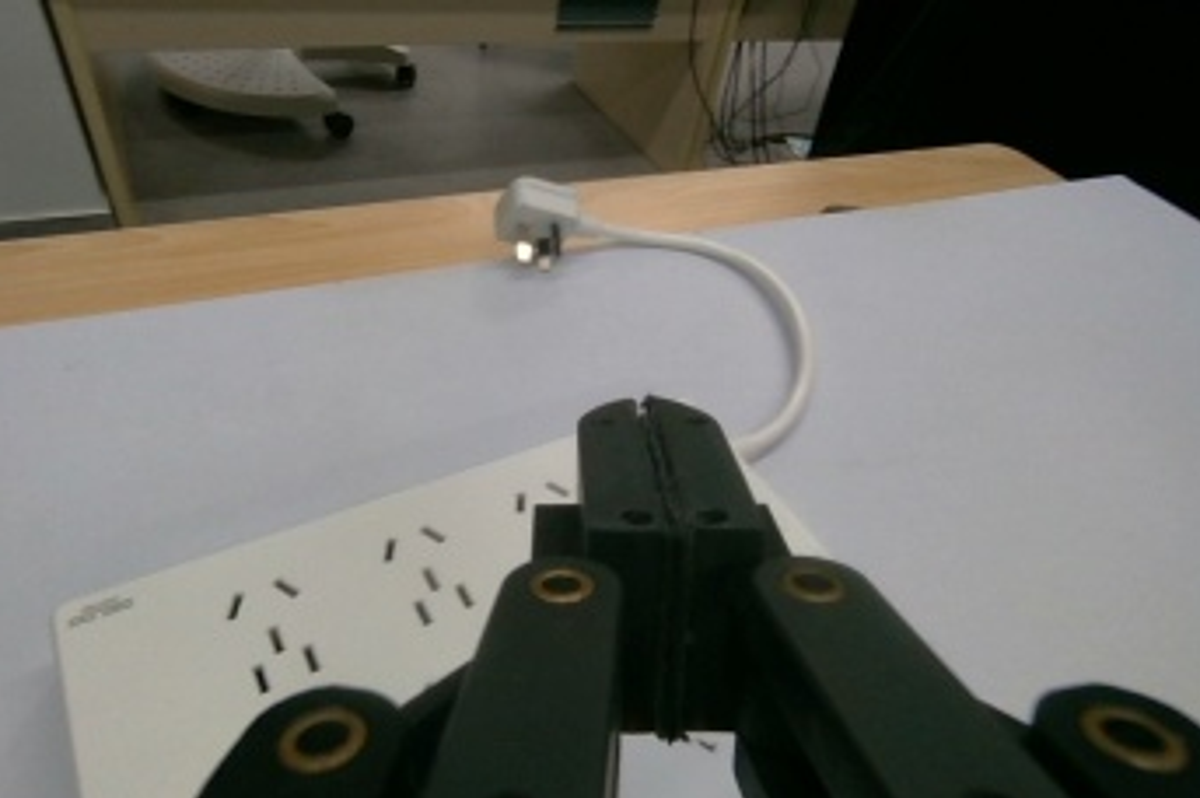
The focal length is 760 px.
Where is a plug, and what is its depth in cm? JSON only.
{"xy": [540, 201], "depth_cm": 36.2}
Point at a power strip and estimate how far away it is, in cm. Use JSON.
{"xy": [344, 603], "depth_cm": 21.1}
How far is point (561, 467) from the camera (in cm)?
25.8
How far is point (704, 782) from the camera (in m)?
0.216
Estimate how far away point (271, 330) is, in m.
0.319
